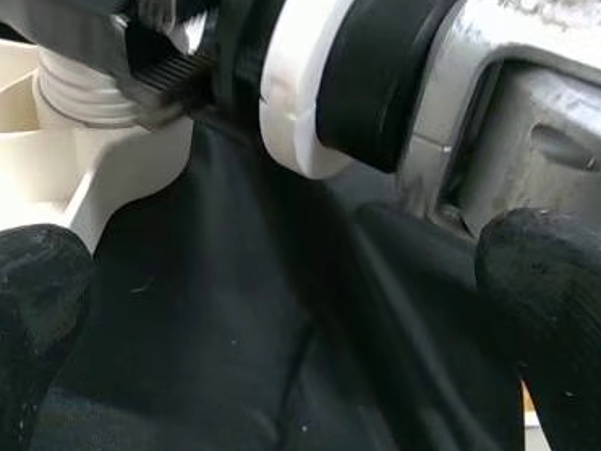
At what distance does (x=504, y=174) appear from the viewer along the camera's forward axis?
12.5cm

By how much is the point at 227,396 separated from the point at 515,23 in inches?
4.75

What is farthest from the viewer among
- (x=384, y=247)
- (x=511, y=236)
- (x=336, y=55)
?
(x=384, y=247)

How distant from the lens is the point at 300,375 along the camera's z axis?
0.193 m

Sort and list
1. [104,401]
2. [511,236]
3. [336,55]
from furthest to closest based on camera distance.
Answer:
[104,401] → [336,55] → [511,236]

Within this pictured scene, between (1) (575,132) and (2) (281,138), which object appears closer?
(1) (575,132)

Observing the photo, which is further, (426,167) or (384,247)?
(384,247)

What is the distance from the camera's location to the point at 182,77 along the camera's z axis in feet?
0.487

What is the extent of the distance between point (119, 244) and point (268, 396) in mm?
69

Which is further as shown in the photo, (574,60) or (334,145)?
(334,145)

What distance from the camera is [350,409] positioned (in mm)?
190

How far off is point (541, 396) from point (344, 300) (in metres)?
0.123

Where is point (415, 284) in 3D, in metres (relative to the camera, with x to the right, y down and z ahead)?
(0.036, 0.019, 0.218)

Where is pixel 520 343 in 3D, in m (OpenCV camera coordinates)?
(0.029, 0.016, 0.093)

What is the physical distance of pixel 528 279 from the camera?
90 millimetres

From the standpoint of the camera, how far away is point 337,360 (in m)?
0.198

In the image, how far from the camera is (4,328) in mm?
69

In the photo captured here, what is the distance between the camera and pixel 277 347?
197mm

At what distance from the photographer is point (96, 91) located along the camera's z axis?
0.173 metres

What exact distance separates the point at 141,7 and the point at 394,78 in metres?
0.053

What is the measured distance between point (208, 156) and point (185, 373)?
83 millimetres

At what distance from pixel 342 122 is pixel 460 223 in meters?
0.032

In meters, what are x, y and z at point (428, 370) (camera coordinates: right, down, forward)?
(0.037, 0.042, 0.201)
